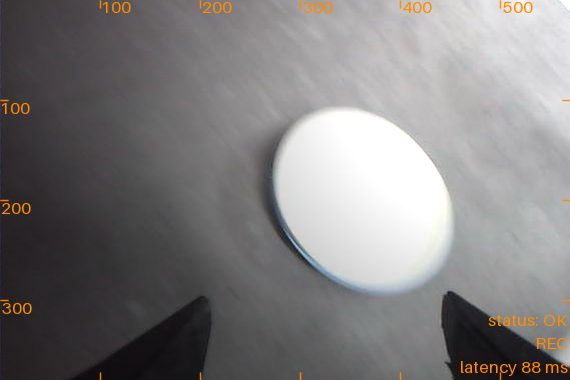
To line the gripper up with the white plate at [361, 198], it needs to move 4 cm to the right.
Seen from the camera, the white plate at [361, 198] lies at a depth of 50 cm.
